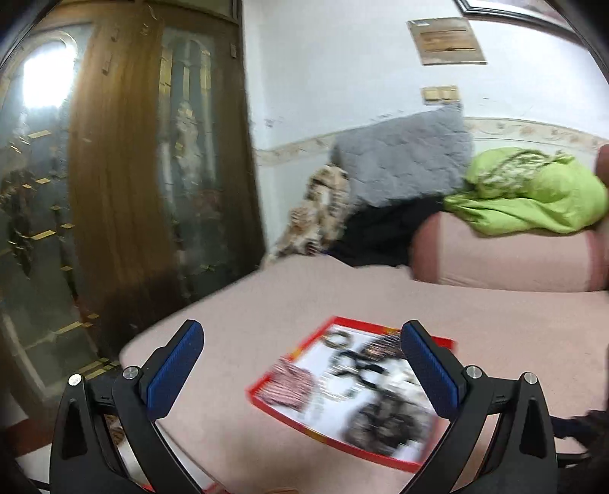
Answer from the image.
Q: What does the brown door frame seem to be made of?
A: Dark wood
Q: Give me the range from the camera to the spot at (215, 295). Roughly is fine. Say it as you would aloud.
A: Seventy-two centimetres.
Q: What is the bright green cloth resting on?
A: The bright green cloth is on top of a pink bolster.
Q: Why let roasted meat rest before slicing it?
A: Resting helps the meat keep its juices when it is cut.
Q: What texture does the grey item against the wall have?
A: Quilted and puffy
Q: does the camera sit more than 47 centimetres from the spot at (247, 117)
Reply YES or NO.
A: YES.
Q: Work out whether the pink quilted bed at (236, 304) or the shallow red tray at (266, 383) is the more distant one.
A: The pink quilted bed.
